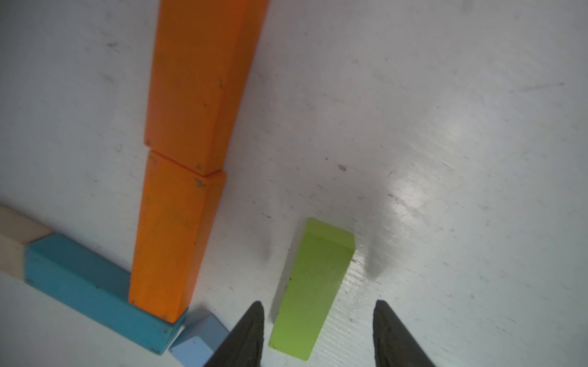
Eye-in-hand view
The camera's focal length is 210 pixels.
In the tool frame, the lime block at <313, 292> is offset from the fingertips by 0.1 centimeters right, 0.5 centimeters up and 0.3 centimeters forward.
